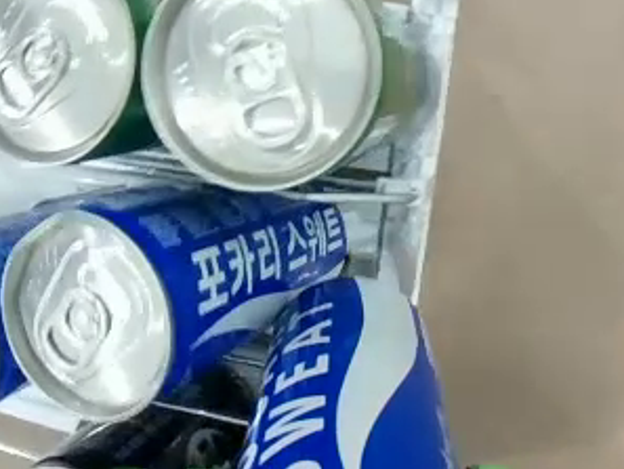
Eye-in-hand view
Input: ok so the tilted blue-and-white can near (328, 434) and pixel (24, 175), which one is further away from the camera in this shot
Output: pixel (24, 175)
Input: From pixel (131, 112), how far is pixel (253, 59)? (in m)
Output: about 0.033 m
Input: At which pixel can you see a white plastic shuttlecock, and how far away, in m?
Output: I don't see any white plastic shuttlecock in this image.
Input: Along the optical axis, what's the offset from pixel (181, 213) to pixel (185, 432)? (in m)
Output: about 0.047 m
